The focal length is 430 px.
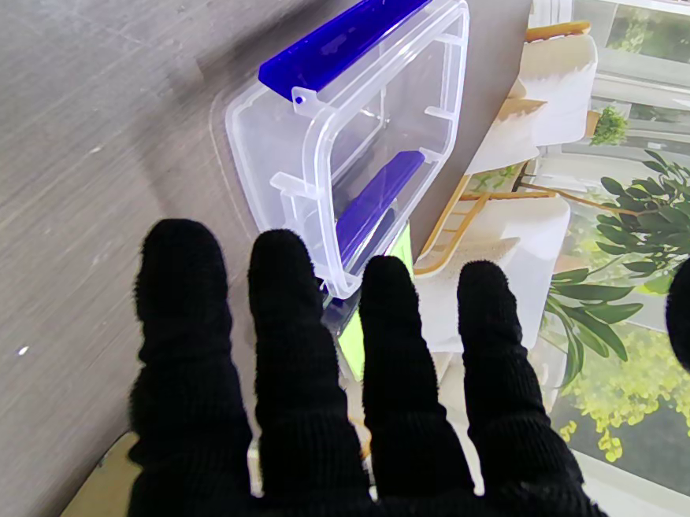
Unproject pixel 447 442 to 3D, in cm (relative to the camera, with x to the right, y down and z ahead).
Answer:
(2.4, 4.2, 9.8)

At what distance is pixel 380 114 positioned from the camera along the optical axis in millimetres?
391

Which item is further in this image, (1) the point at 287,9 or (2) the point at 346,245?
(2) the point at 346,245

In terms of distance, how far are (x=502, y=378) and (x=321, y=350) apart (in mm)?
46

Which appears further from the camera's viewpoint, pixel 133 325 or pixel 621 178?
pixel 621 178

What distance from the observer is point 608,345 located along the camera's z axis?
1.648ft

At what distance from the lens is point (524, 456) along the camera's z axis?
0.299ft

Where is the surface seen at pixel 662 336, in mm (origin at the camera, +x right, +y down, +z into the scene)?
(392, 97, 491)

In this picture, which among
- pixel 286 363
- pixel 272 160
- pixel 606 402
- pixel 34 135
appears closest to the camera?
pixel 286 363

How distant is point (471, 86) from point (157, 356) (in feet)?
2.174

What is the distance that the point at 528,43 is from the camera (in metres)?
0.956

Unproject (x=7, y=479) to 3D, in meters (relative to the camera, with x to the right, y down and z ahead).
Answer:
(-0.145, 0.096, 0.204)

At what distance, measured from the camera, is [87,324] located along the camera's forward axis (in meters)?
0.210

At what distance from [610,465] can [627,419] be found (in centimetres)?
5.5

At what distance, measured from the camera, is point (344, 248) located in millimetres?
330

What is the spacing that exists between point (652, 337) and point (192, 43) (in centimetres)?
57.1

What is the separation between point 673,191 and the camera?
64.5 centimetres

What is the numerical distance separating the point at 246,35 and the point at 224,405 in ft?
0.666

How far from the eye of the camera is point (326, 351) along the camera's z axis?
0.106 meters

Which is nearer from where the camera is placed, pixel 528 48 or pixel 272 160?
pixel 272 160

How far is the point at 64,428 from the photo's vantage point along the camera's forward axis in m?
0.221

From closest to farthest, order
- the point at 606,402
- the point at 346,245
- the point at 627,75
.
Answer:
the point at 346,245 → the point at 606,402 → the point at 627,75

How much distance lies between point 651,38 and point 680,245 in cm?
56.5
